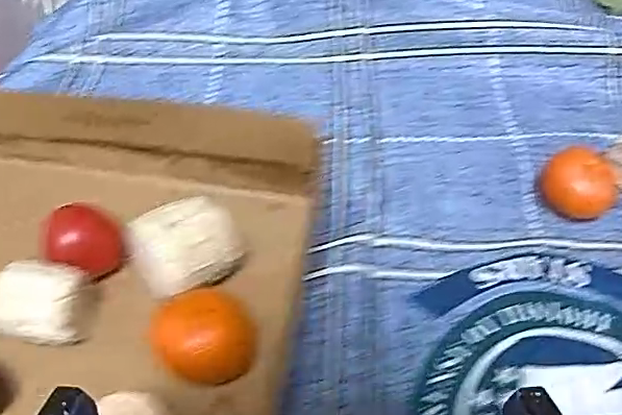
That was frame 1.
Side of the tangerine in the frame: left.
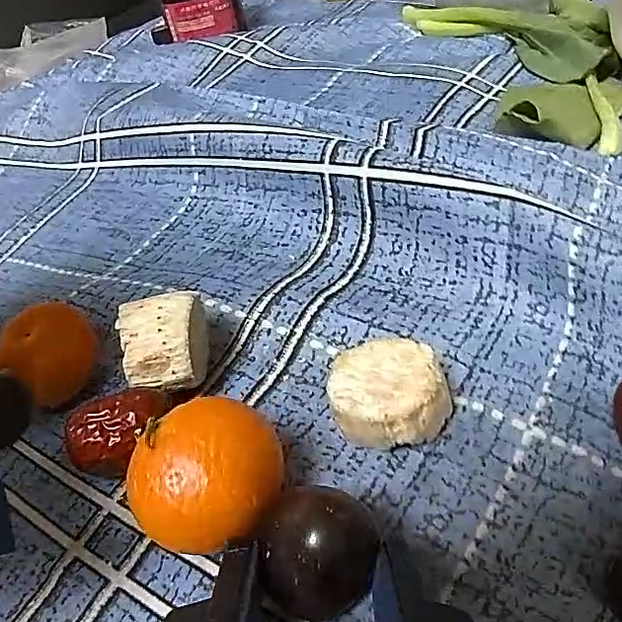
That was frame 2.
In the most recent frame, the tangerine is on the left.
